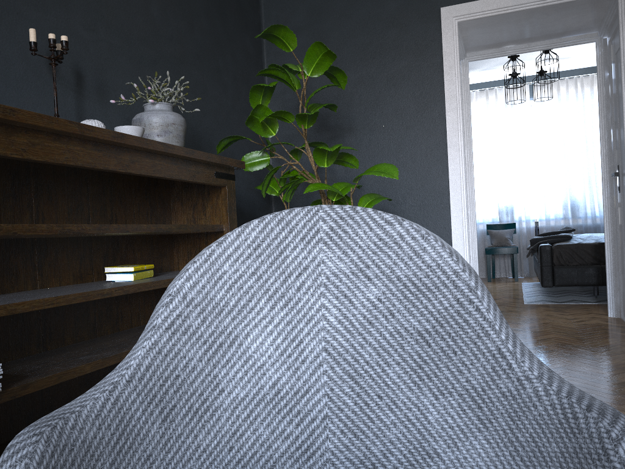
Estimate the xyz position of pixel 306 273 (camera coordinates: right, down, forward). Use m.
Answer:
(-0.01, 0.05, 0.81)

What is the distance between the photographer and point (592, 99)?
293 inches

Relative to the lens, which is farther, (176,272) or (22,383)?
(176,272)

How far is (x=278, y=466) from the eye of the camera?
787 millimetres

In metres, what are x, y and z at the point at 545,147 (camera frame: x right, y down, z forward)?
(3.30, -1.35, 7.66)

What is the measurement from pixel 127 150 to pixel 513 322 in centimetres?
332

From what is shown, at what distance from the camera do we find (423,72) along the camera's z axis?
3796 millimetres

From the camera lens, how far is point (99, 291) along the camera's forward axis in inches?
75.2

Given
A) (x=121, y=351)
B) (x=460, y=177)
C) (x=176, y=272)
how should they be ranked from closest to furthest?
(x=121, y=351)
(x=176, y=272)
(x=460, y=177)

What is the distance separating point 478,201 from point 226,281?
775cm

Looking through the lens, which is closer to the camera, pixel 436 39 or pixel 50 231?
pixel 50 231

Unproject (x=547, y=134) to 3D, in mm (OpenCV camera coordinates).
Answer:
(3345, -1542, 7695)

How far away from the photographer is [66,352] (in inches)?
81.0

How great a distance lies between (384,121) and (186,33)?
1.49 meters

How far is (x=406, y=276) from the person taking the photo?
0.77m

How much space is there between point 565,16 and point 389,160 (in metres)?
1.61

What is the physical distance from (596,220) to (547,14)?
14.7 feet

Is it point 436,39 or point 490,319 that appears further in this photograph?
point 436,39

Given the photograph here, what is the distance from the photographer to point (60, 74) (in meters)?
2.30

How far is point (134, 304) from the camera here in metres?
2.60

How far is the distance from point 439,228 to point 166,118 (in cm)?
212

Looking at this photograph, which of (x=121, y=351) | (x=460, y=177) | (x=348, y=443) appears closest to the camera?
(x=348, y=443)

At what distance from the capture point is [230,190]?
276 cm
